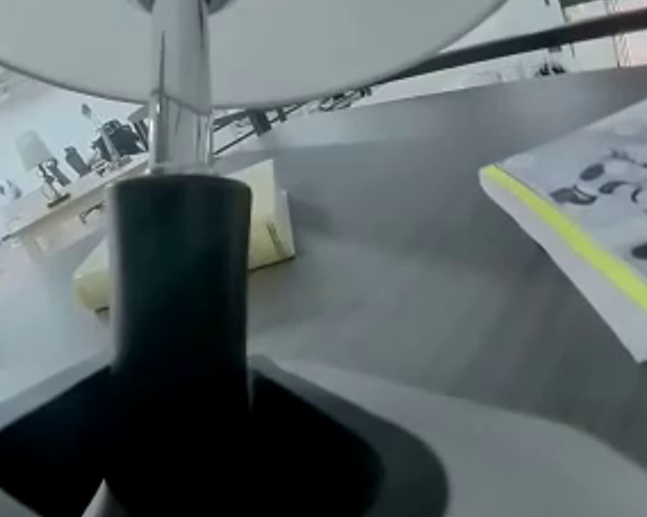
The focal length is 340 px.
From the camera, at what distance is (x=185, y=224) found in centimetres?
6.9

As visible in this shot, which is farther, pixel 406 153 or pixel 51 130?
pixel 51 130

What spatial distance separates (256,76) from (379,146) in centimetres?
33.2

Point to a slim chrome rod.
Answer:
(183,62)

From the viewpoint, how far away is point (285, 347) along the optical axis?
0.218 m

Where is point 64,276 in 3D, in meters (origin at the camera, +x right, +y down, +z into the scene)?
(-0.372, 0.045, 0.418)

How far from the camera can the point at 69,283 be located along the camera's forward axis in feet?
1.287

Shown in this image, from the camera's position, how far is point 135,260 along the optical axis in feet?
0.221

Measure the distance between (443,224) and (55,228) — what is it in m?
1.504

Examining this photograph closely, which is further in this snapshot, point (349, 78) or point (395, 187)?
point (395, 187)

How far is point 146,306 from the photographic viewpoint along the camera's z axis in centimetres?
6.9

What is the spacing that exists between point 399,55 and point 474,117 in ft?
0.995

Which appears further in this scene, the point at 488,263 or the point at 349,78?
the point at 488,263

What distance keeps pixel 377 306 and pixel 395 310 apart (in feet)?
0.042

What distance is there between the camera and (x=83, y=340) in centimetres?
27.0

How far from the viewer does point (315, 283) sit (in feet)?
0.858

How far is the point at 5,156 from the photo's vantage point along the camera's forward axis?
326.2cm

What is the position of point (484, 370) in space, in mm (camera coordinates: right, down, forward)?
(75, 52, 168)
